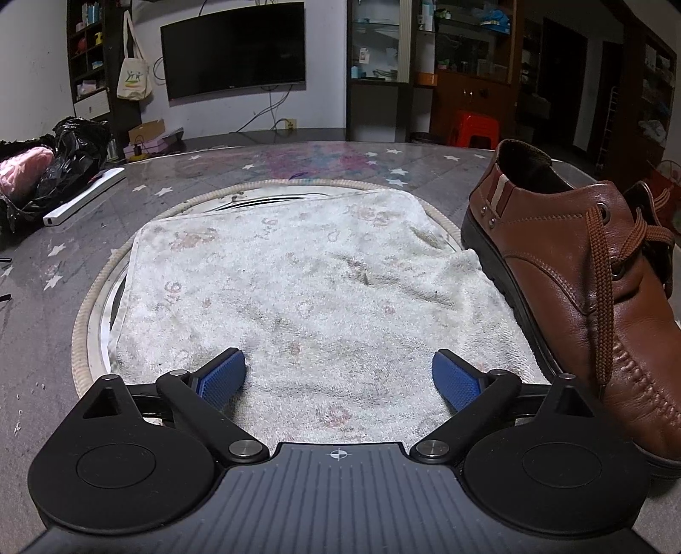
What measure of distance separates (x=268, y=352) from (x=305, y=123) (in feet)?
7.526

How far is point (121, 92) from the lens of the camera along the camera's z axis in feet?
4.987

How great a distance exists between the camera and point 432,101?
6.486 ft

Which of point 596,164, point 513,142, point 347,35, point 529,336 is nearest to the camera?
point 529,336

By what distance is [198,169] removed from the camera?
0.391 m

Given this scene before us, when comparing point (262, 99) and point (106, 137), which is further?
point (262, 99)

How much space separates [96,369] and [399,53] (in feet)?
6.616

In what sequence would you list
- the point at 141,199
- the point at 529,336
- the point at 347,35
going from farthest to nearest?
the point at 347,35 > the point at 141,199 > the point at 529,336

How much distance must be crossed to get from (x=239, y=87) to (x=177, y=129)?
1.933 feet

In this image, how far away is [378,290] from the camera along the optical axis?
0.649 feet

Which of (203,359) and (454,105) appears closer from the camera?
(203,359)

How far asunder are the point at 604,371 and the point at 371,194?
0.259 m

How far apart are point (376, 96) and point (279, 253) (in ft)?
6.954

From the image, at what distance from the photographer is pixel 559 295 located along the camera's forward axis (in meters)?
0.130

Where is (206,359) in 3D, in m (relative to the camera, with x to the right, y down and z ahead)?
(-0.068, 0.041, 0.151)

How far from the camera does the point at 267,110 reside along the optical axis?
2.026 m

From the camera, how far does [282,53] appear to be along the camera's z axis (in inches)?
68.60

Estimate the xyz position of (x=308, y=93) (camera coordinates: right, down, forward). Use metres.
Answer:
(-0.212, -1.324, 1.967)

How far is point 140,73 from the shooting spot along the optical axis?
1572mm

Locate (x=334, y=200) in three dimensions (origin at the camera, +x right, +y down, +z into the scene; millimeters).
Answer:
(-4, -78, 303)

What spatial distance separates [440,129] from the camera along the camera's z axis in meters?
2.086

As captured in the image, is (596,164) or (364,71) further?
(596,164)

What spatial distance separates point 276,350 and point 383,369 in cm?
5.5
